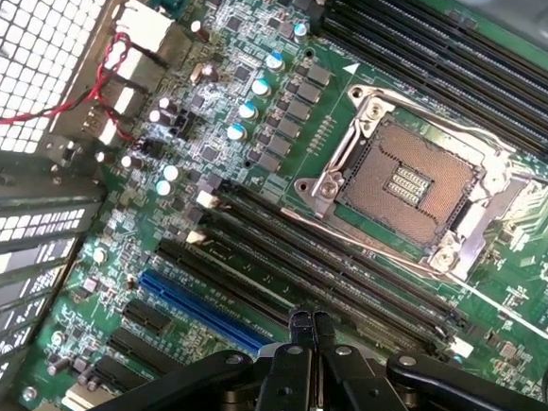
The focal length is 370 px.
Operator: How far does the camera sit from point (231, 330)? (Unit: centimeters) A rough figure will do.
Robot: 20 centimetres.
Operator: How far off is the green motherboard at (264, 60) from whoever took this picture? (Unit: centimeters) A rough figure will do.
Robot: 20 centimetres.
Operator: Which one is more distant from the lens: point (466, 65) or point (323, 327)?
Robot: Point (466, 65).
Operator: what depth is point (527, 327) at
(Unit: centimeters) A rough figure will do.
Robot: 19 centimetres.
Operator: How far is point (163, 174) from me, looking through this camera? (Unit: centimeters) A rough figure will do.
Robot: 20 centimetres.
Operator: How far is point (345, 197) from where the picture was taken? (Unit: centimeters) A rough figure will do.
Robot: 19 centimetres.
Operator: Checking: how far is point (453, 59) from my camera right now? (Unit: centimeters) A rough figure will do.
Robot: 18 centimetres.
